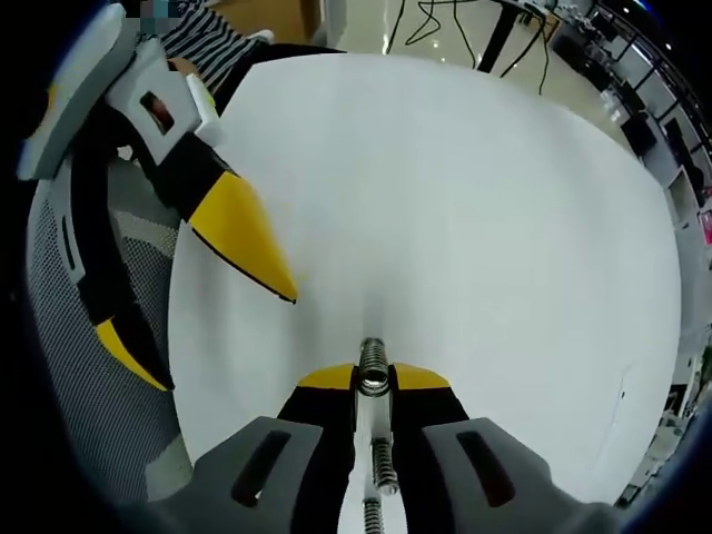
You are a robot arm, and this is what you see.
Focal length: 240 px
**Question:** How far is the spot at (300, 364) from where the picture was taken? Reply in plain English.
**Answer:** Along the camera's viewing axis, the spot at (300, 364) is 15.5 centimetres out.

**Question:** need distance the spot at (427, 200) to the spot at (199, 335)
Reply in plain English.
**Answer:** The actual distance between the spot at (427, 200) and the spot at (199, 335) is close to 22.2 centimetres.

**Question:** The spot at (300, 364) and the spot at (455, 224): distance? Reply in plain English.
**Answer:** Measured point to point, the spot at (300, 364) and the spot at (455, 224) are 16.0 centimetres apart.

